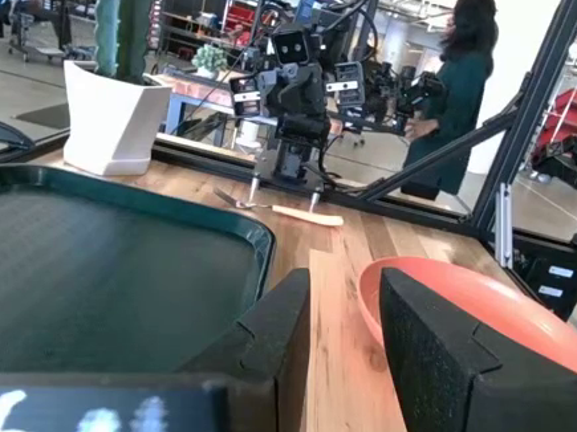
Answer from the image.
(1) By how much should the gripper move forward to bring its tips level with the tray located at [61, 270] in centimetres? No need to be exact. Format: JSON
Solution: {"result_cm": 25}
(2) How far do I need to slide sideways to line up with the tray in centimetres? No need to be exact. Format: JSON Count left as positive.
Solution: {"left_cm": 24}
